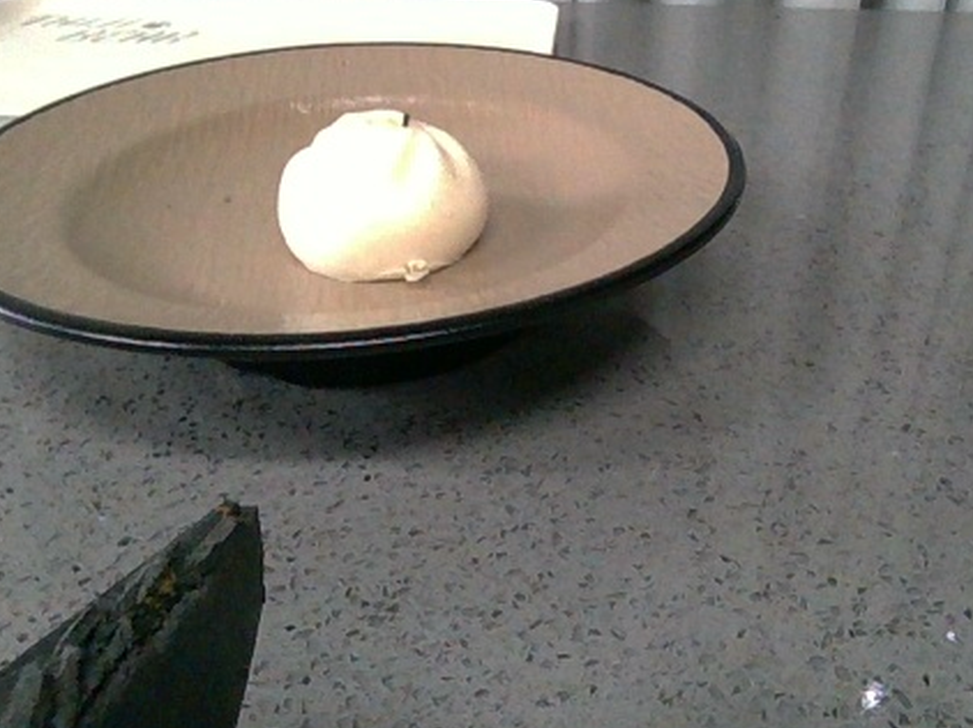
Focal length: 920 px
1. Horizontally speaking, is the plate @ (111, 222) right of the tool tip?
Nope
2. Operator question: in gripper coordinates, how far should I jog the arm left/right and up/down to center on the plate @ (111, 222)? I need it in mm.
Left: 135 mm / down: 38 mm
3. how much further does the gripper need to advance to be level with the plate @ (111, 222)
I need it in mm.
About 172 mm
